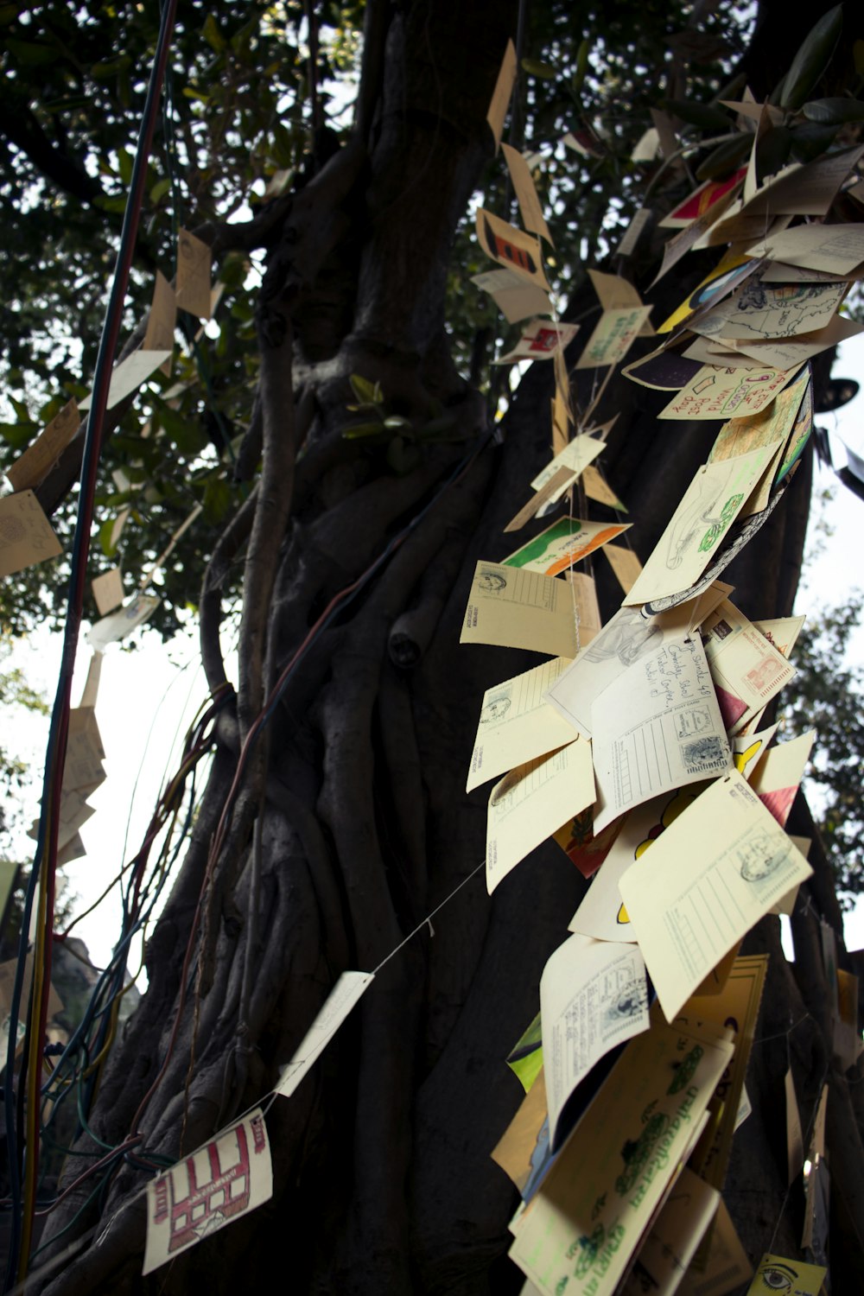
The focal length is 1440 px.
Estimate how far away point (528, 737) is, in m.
1.34
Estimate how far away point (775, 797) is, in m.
1.10
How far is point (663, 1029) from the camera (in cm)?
111.3
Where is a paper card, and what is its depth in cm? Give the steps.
Position in the image: (706, 886)
Opposite edges: (651, 980), (758, 798)
Span in pixels = sqrt((758 - 651)^2 + (980 - 798)^2) = 211 px
True span: about 15.5 cm
Distance = focal length * true span / span in pixels = 1440 * 15.5 / 211 = 105.8 cm
